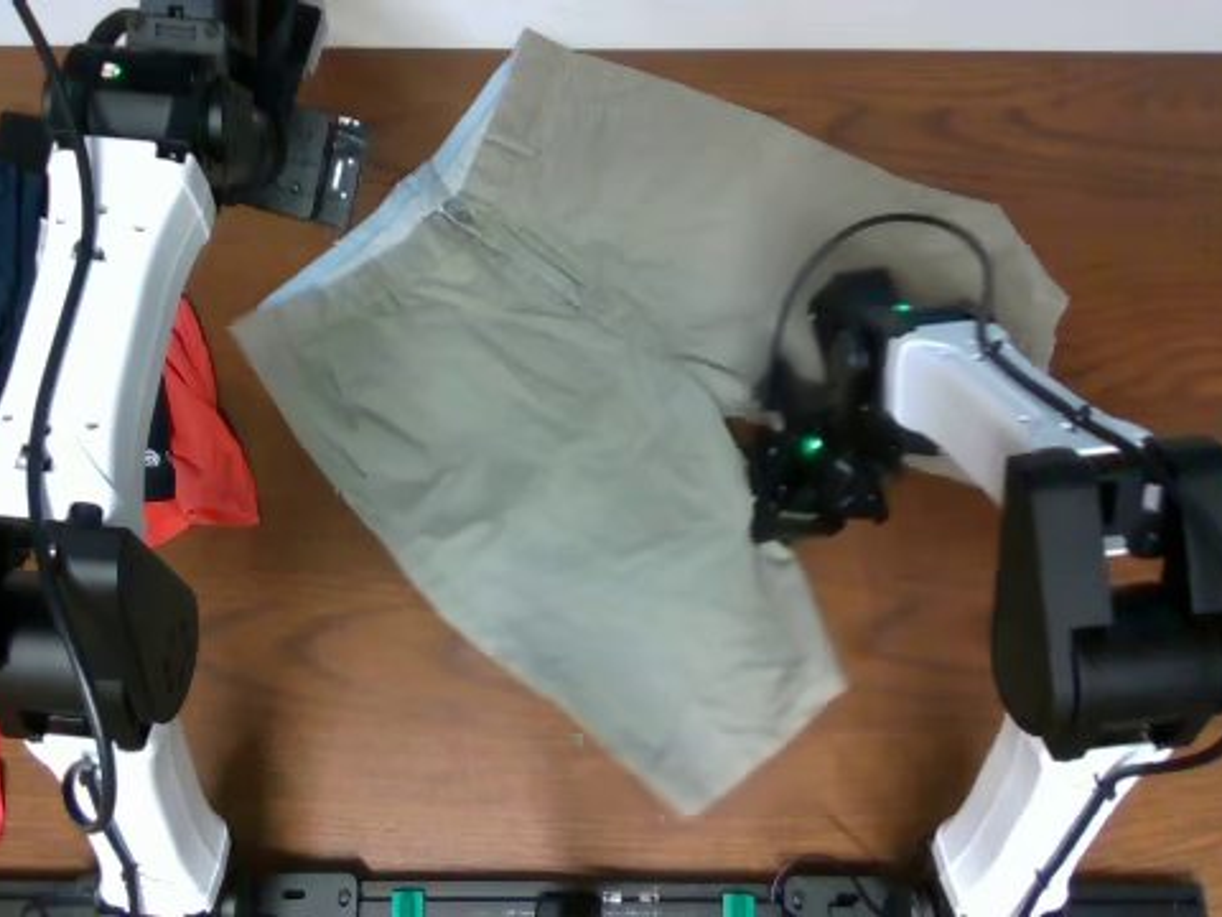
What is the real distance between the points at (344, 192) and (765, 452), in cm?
35.1
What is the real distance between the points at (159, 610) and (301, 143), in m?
0.334
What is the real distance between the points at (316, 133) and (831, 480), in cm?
41.4
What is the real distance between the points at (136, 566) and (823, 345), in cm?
52.2
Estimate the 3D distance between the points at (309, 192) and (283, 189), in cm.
1.6
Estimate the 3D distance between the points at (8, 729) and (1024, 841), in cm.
50.1
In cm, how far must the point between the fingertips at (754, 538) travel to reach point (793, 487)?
10.3
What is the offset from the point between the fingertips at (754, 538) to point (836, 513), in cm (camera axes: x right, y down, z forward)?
3.8, -2.5, -9.2
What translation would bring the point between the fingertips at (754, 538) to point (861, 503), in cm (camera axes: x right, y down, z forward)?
6.1, -3.1, -7.9
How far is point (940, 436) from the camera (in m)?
0.641
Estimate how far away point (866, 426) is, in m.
0.763
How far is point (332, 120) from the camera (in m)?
0.703
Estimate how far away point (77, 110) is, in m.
0.523
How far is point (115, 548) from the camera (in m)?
0.444
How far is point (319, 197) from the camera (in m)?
0.731
